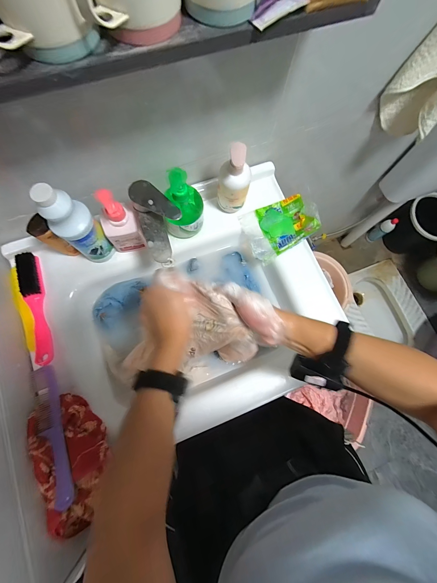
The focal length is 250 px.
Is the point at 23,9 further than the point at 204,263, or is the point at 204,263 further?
the point at 204,263

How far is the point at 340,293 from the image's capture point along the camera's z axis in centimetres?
116.6

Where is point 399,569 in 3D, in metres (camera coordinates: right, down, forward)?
(0.116, 0.177, 0.161)

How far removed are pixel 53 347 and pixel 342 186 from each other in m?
1.163

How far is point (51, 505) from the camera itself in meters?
0.386

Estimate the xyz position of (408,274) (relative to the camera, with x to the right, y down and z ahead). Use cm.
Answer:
(106.9, -9.5, 142.2)

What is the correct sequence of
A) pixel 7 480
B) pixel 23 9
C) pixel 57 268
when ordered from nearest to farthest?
pixel 23 9 < pixel 7 480 < pixel 57 268

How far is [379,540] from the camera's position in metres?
0.176

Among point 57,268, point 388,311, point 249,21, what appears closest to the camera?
point 249,21

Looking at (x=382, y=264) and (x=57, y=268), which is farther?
(x=382, y=264)

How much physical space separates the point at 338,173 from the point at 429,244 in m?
0.624

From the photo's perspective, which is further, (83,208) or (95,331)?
(95,331)

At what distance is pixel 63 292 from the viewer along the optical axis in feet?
1.669

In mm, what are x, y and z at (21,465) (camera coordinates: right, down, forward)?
(-293, 258, 375)

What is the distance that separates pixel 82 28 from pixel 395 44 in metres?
0.602

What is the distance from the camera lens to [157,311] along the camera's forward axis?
35.4 cm

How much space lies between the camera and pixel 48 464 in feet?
1.316

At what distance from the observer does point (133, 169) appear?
516mm

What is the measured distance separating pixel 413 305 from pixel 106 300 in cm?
156.7

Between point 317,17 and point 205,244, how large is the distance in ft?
1.299

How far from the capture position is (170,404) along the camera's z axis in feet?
0.980

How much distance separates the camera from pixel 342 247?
146.9 cm

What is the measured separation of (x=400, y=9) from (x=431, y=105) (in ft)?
0.574
